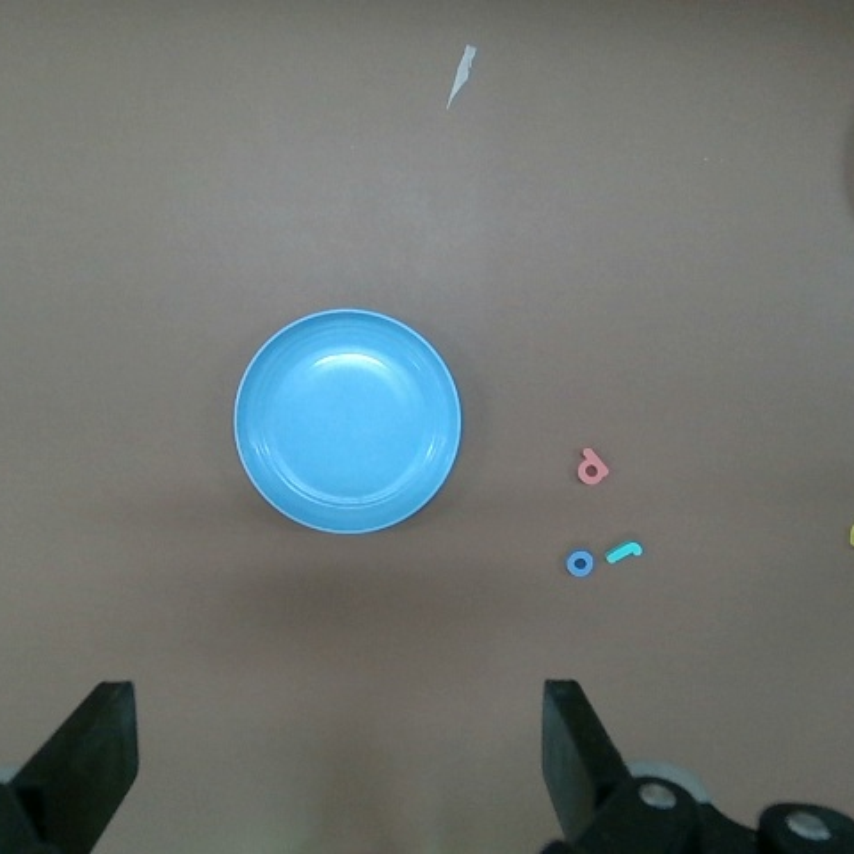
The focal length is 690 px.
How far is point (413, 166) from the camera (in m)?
0.601
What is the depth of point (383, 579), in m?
0.649
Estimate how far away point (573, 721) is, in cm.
12.8
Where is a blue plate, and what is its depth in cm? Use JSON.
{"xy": [349, 413], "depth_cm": 62.3}
